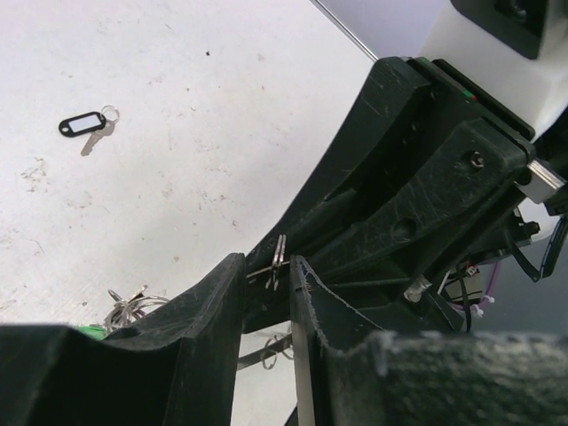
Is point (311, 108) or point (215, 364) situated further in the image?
point (311, 108)

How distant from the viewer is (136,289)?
37.1 centimetres

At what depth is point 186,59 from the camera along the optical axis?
502 mm

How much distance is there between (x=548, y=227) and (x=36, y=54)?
1.901 ft

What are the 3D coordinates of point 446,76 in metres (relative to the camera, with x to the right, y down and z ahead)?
(0.062, -0.052, 0.146)

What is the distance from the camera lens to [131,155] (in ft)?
1.382

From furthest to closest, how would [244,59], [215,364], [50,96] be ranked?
1. [244,59]
2. [50,96]
3. [215,364]

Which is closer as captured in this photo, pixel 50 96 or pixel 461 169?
pixel 461 169

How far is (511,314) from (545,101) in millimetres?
531

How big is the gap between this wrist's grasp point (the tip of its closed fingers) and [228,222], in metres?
0.294

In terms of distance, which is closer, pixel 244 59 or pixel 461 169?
pixel 461 169

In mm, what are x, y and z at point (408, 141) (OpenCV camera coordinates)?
(52, -30, 160)

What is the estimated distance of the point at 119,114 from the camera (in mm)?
434

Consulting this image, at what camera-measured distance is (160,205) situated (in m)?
0.413

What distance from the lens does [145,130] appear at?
438 millimetres

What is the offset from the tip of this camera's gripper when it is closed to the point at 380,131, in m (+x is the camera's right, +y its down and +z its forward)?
(0.044, -0.050, 0.001)

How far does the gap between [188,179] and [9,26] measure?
0.852 feet

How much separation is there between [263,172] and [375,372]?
1.496 ft

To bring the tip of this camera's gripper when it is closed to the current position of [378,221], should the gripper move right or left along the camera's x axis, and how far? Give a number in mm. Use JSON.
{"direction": "right", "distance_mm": 43}

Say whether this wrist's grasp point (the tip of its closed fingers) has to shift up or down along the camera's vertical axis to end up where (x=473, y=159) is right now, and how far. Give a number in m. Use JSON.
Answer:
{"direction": "up", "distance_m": 0.037}

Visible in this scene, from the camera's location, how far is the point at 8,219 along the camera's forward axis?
0.349 meters

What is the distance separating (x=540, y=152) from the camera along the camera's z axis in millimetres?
185

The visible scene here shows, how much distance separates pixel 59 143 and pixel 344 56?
1.477 feet

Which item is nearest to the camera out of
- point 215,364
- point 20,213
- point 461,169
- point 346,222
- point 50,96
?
point 215,364

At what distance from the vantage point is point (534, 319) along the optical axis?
0.580m

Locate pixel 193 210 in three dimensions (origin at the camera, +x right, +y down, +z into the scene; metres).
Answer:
(-0.101, -0.002, 0.426)

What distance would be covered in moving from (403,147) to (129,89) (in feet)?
1.276
